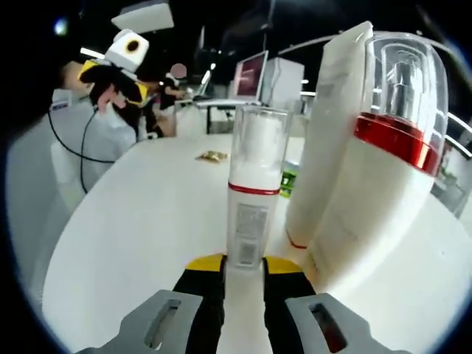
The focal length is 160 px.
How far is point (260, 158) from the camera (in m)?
0.07
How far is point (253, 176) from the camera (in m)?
0.07
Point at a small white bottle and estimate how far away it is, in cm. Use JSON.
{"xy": [261, 128], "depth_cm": 6.6}
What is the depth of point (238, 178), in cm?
7.6
